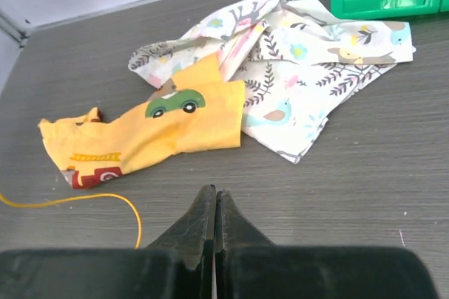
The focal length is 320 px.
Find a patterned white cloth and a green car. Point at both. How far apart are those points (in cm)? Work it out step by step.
Patterned white cloth: at (305, 57), depth ≈ 42.5 cm
Green car: at (186, 100), depth ≈ 44.0 cm
Difference in the image plane ≈ 17.0 cm
Depth difference = 44.0 - 42.5 = 1.5 cm
Straight-line distance = √(difference in the image plane² + depth difference²) = √(17.0² + 1.5²) = 17.1 cm
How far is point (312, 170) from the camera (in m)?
0.368
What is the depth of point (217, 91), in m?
0.422
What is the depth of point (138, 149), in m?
0.433
